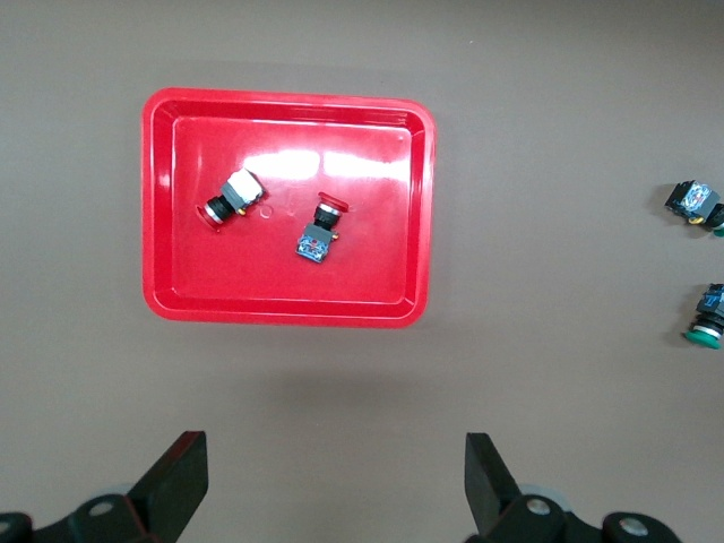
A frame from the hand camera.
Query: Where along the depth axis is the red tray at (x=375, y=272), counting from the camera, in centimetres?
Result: Its depth is about 54.3 centimetres.
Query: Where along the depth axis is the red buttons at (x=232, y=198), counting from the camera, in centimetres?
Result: Its depth is about 49.8 centimetres.
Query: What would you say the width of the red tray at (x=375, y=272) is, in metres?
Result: About 0.333 metres.
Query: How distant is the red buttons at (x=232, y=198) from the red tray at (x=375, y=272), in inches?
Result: Straight line: 7.4 inches.
